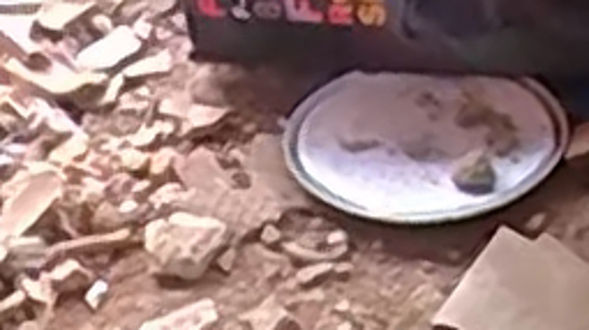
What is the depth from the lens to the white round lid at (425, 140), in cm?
69.8
